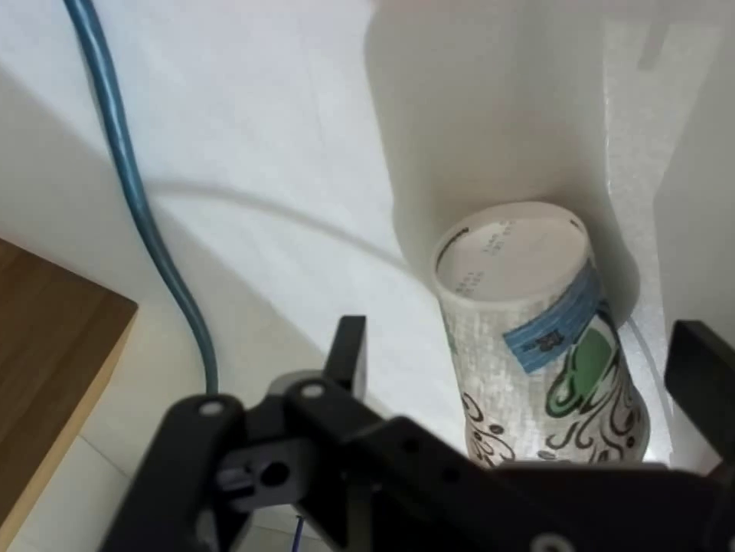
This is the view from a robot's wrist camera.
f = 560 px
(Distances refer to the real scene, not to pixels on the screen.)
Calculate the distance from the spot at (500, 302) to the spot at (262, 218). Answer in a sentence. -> The straight-line distance between the spot at (500, 302) and the spot at (262, 218) is 13.5 cm.
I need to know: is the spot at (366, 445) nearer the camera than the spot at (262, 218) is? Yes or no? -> Yes
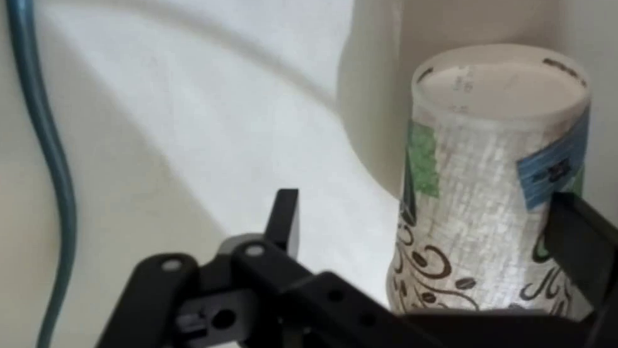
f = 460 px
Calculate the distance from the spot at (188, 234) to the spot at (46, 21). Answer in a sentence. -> The straight-line distance between the spot at (188, 234) and the spot at (46, 21) is 14.1 cm.
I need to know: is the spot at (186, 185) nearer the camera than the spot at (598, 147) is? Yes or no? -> No
